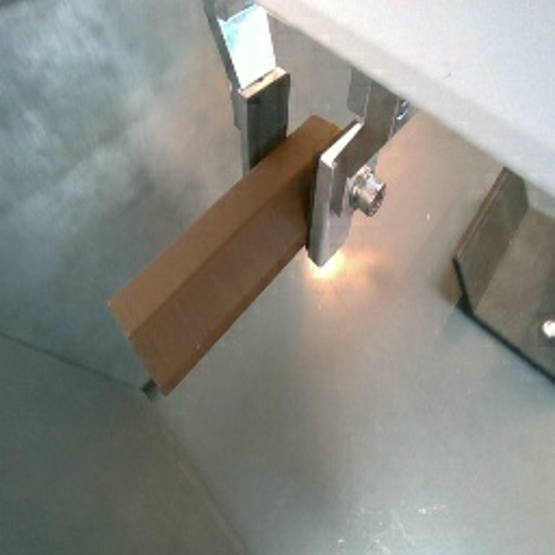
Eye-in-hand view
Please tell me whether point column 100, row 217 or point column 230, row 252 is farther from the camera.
Point column 100, row 217

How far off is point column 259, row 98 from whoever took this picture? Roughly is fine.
5 inches

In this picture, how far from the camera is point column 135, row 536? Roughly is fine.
6 inches

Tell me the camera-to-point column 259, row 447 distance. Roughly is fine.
9 inches

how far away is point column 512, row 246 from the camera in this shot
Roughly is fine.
11 inches

